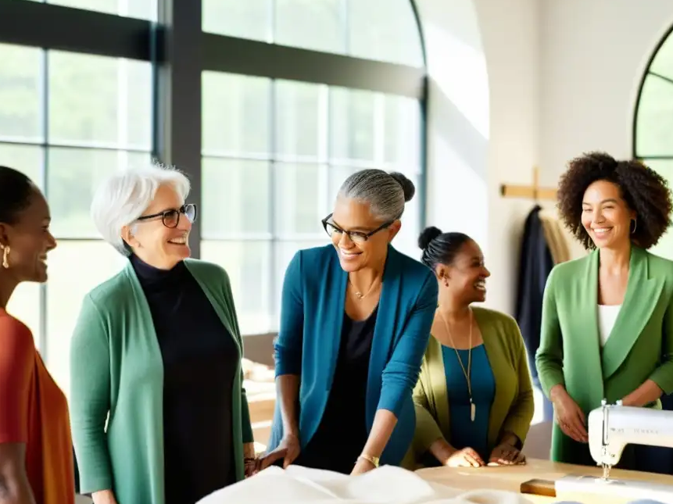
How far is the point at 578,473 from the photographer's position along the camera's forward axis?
3083 millimetres

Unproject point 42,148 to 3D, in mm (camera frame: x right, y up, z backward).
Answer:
(-1164, 412, -4584)

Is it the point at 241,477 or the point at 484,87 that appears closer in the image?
the point at 241,477

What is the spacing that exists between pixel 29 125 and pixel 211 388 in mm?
2126

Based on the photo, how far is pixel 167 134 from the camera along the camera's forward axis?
4.95 meters

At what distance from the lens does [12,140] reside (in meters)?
4.46

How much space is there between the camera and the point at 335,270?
3053 millimetres

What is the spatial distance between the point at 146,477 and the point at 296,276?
68 cm

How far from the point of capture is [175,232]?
2.78m

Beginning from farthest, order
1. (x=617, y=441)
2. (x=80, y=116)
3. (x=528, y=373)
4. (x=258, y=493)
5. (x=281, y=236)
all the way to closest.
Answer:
(x=281, y=236) → (x=80, y=116) → (x=528, y=373) → (x=617, y=441) → (x=258, y=493)

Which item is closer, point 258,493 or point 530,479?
point 258,493

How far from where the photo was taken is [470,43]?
649cm

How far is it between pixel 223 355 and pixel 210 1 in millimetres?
2888

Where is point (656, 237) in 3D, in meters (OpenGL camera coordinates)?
(0.96, 0.04, -3.43)

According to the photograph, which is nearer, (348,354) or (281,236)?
(348,354)

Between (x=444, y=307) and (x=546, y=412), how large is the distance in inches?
129

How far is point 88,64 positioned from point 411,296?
7.57 ft

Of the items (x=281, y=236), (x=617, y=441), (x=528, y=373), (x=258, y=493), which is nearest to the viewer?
(x=258, y=493)

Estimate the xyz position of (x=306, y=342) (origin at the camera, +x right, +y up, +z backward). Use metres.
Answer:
(-0.08, -0.24, -3.01)

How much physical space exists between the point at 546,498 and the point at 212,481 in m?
0.83

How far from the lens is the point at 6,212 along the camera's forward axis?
179 cm

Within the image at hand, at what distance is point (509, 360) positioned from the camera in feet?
11.5

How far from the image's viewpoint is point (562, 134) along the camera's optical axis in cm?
684
